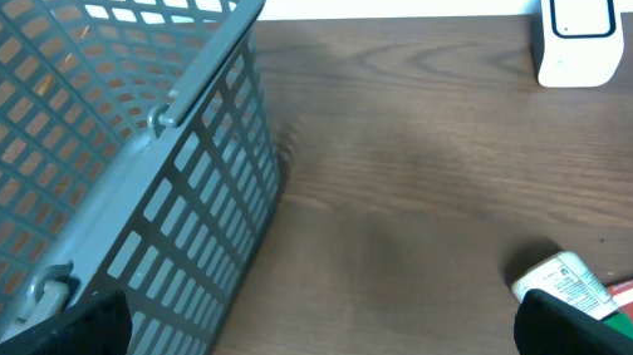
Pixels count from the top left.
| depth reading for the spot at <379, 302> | 42.3 cm. |
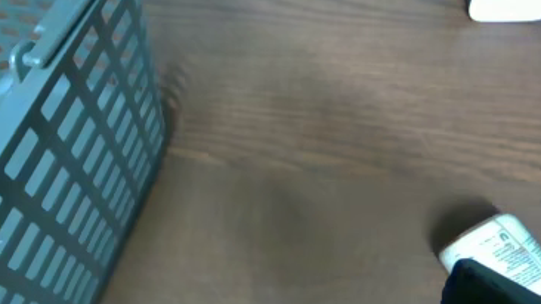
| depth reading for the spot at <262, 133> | 50.2 cm. |
